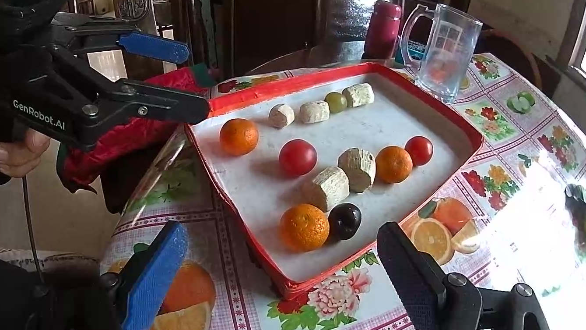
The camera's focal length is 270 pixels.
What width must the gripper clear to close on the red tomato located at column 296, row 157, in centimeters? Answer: 3 centimeters.
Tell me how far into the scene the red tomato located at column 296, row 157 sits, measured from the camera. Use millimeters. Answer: 225 millimeters.
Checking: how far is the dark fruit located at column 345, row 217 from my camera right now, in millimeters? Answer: 184 millimeters.
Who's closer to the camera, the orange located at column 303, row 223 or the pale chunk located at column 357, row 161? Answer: The orange.
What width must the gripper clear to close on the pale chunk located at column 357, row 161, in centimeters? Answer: 3 centimeters.
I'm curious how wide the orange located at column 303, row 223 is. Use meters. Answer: 0.03 meters.
